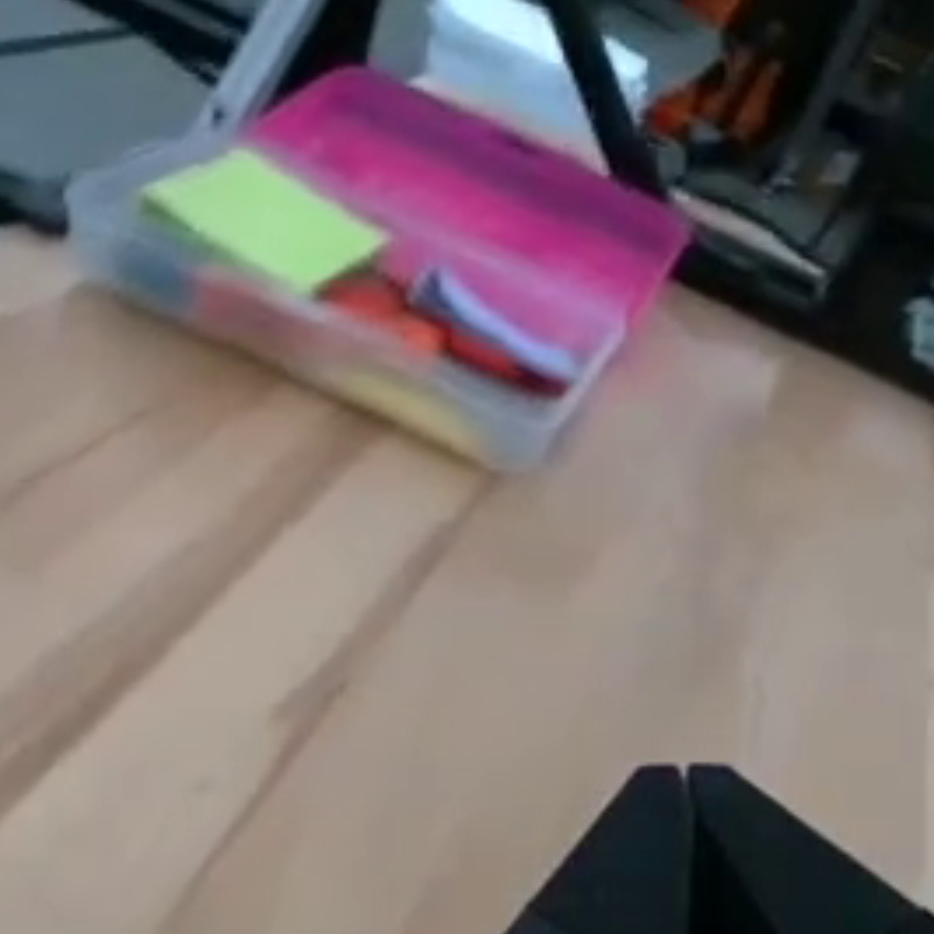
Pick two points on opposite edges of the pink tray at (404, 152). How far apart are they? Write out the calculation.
True size ≈ 21.5 cm
Edges: (287, 101), (668, 269)
Apparent size = sqrt((668 - 287)^2 + (269 - 101)^2) = 416 px
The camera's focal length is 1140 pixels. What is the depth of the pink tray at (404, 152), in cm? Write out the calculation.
Depth = focal length * true size / apparent size = 1140 * 21.5 / 416 = 58.9 cm
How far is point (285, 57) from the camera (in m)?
0.62
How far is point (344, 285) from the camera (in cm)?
45.9
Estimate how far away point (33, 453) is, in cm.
36.2
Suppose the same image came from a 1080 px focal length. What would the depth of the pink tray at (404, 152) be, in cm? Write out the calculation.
Depth = focal length * true size / apparent size = 1080 * 21.5 / 416 = 55.8 cm
